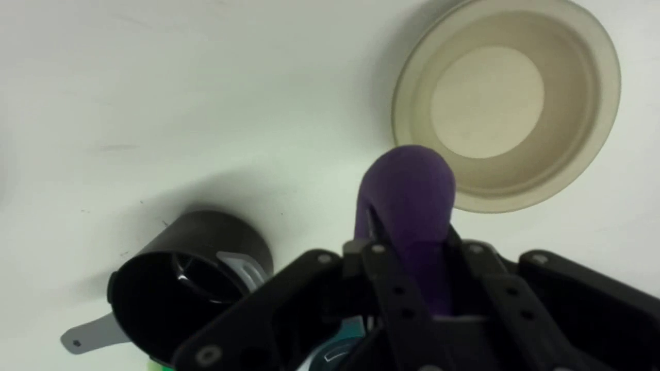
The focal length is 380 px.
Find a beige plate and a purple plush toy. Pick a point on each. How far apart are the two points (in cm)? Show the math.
Beige plate: at (487, 102), depth ≈ 30.0 cm
Purple plush toy: at (404, 188), depth ≈ 15.3 cm
Offset across the image ≈ 11.6 cm
Depth offset = 30.0 - 15.3 = 14.7 cm
Total distance = sqrt(offset across the image^2 + depth offset^2) = sqrt(11.6^2 + 14.7^2) = 18.7 cm
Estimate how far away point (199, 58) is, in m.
0.30
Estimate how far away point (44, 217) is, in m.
0.36
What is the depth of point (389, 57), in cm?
29.5
